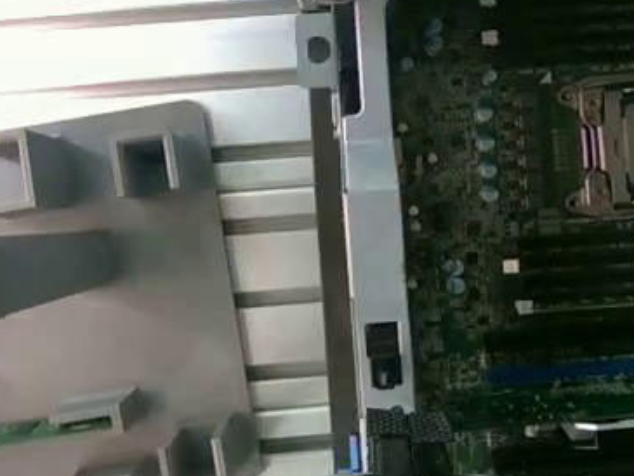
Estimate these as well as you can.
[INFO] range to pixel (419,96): 13.8 inches
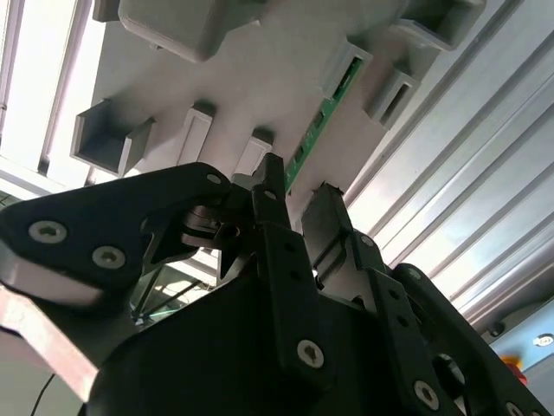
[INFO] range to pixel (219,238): 4.4 inches
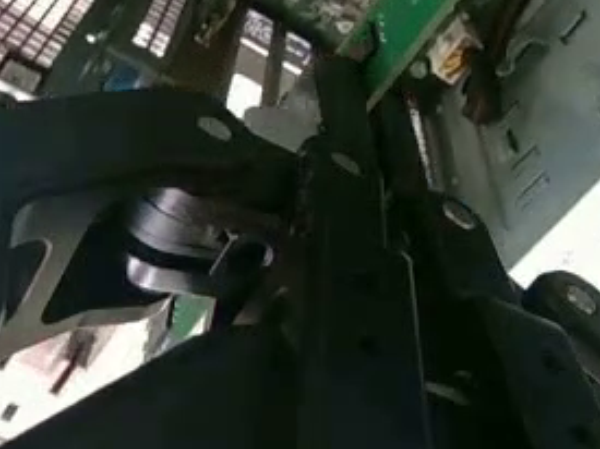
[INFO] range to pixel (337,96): 5.7 inches
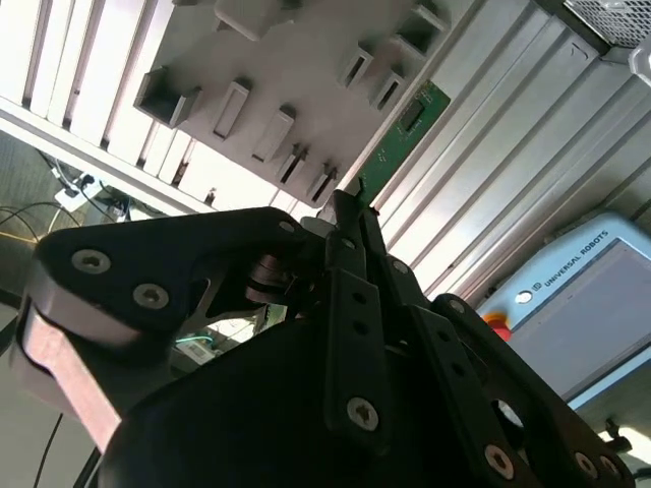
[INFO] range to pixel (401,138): 6.2 inches
